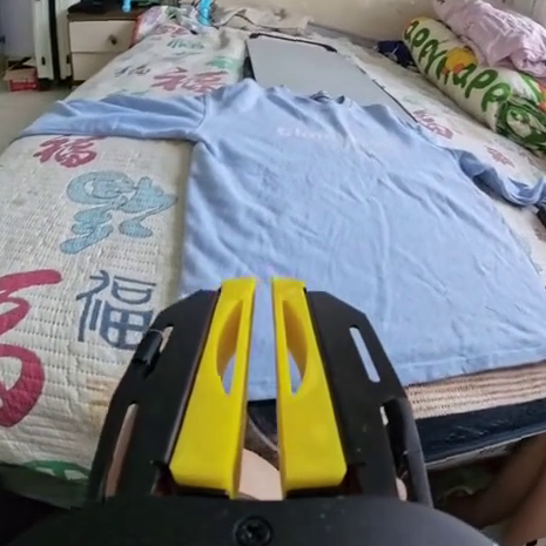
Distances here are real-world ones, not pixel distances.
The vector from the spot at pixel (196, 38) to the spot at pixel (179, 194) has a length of 199.8 centimetres.
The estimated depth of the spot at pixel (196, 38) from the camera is 200.8 centimetres.
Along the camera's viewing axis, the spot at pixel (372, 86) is 173.4 centimetres out.
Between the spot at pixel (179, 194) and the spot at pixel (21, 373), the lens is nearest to the spot at pixel (21, 373).
